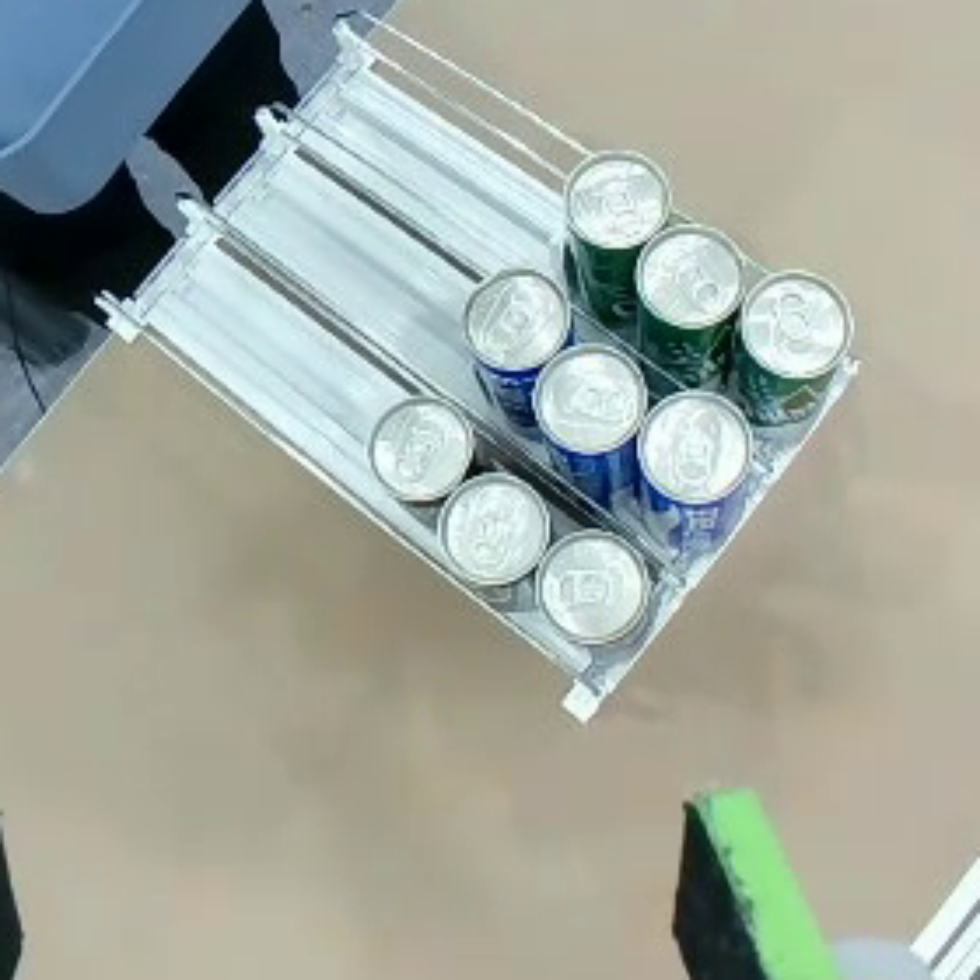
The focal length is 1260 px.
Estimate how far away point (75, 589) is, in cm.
74.9
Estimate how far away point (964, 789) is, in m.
0.606
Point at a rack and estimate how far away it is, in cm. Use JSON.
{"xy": [309, 299], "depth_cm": 75.9}
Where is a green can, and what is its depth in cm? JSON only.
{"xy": [687, 267], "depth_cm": 56.7}
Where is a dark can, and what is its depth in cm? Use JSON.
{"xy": [519, 309], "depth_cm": 55.7}
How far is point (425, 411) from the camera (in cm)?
59.7
